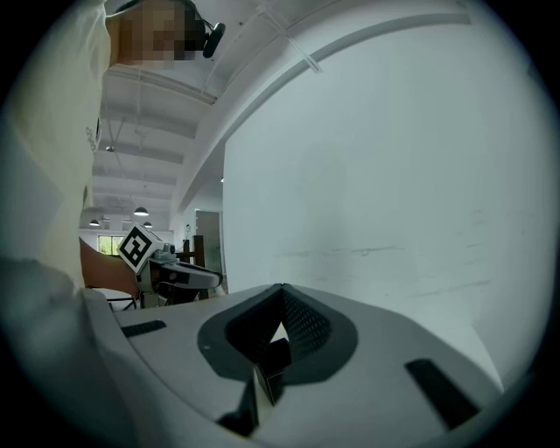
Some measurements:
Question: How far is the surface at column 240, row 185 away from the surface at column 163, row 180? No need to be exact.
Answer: 5.1 m.

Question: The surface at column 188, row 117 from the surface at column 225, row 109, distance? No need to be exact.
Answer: 1.8 m.

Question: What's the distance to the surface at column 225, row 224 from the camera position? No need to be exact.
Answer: 1.0 m.

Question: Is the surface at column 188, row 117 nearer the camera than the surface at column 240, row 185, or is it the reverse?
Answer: The surface at column 240, row 185.

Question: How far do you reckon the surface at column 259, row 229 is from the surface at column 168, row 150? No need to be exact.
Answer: 4.2 m.

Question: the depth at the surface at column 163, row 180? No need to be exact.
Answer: 3.8 m.

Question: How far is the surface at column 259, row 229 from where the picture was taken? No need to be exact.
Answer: 0.7 m.

